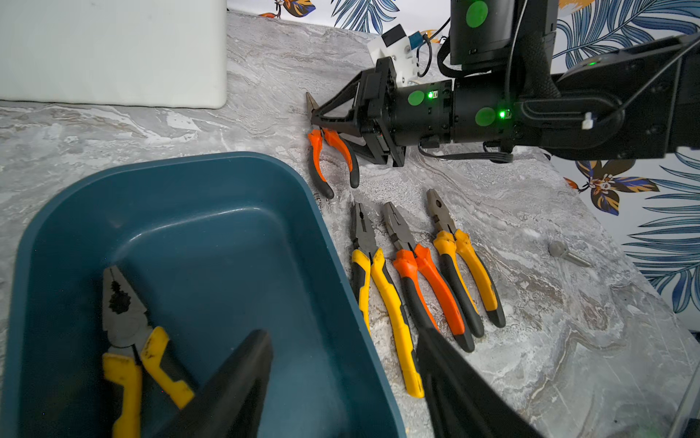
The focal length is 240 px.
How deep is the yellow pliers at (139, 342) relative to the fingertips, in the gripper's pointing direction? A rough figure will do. Still 0.04 meters.
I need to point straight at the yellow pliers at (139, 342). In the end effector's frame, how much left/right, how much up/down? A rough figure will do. Move 0.13 meters left and 0.06 meters down.
